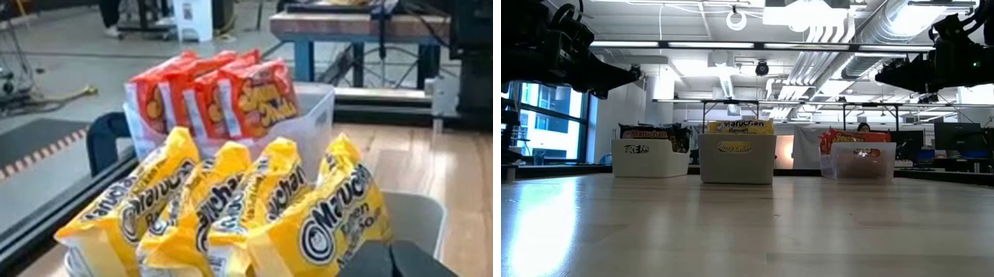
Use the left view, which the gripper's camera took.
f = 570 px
If I'm looking through this camera, how far away is the surface at 327,30?
[A] 3.1 ft
[B] 5.9 ft
B
whether the surface at 233,69 is farther from the viewer than the surface at 208,25
[A] No
[B] Yes
A
Is it the case that the surface at 97,60 is closer to the camera than the surface at 460,160?
[A] Yes
[B] No
B
